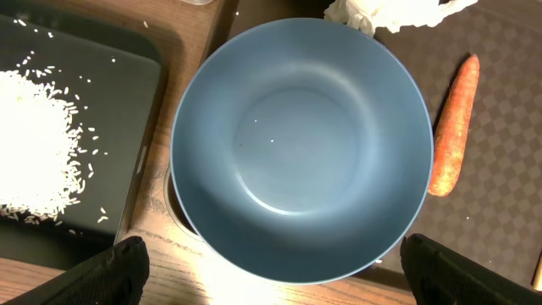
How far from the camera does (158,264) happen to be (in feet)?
0.818

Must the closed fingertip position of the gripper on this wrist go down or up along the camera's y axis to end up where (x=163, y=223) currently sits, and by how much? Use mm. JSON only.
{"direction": "down", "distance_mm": 30}

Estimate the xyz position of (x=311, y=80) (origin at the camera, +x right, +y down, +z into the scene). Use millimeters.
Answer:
(34, -65, 246)

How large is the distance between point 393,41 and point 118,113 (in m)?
0.258

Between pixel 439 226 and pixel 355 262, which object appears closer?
pixel 355 262

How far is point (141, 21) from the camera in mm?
238

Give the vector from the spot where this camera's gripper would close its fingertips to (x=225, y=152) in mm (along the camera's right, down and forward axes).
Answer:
(-41, -34, 146)

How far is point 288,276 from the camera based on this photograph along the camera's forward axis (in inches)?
8.39

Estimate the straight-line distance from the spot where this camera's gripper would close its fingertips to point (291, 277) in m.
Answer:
0.134

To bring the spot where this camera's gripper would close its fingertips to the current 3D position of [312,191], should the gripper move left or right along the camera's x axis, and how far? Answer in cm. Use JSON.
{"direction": "right", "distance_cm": 3.8}

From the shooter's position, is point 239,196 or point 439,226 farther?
point 439,226

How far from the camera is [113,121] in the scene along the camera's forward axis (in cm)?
23.6

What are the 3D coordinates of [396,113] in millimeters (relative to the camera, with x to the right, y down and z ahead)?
(103, -33, 229)

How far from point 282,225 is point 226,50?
15.5cm

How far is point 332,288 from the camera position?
266 mm

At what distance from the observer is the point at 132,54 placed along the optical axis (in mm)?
235

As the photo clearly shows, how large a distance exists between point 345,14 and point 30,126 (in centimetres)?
28.8

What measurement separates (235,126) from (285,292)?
16.4 cm

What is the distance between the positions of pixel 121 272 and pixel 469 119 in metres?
0.313

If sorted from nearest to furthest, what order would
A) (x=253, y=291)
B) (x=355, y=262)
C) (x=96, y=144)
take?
1. (x=355, y=262)
2. (x=96, y=144)
3. (x=253, y=291)

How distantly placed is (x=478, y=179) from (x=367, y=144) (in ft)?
0.412

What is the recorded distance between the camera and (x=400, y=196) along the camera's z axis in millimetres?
226

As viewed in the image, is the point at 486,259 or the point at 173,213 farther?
the point at 486,259

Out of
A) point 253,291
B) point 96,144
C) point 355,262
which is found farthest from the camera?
point 253,291

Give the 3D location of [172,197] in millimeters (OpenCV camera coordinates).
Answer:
(-87, 39, 237)

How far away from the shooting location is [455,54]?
265 millimetres

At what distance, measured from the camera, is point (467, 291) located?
66 mm
